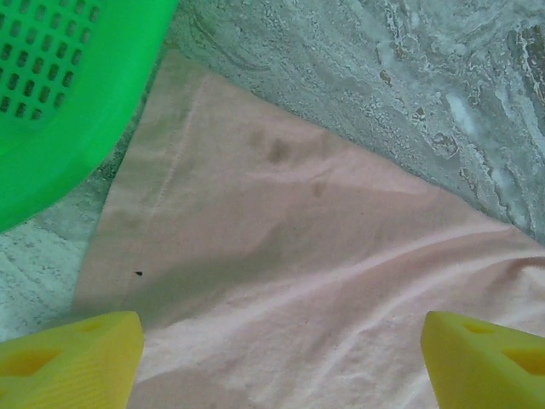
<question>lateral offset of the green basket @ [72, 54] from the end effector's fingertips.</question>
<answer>left by 103 mm</answer>
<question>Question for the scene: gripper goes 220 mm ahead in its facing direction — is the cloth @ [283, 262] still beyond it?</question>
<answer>no</answer>
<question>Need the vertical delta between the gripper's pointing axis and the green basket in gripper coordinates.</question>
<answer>up by 68 mm</answer>
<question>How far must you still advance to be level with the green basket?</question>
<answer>109 mm</answer>
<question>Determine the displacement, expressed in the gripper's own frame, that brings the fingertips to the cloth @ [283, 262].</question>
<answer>right by 1 mm; down by 47 mm; forward by 99 mm</answer>
